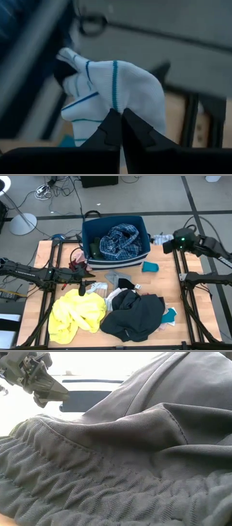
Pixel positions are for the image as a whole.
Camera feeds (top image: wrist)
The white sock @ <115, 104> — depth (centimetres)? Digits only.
10.5
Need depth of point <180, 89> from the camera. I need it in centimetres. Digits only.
41.0
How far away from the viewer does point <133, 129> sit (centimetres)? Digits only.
7.4
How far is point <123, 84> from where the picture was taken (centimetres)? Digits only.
10.8
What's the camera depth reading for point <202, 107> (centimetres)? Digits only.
38.4
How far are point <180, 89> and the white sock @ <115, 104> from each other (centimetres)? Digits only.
34.6
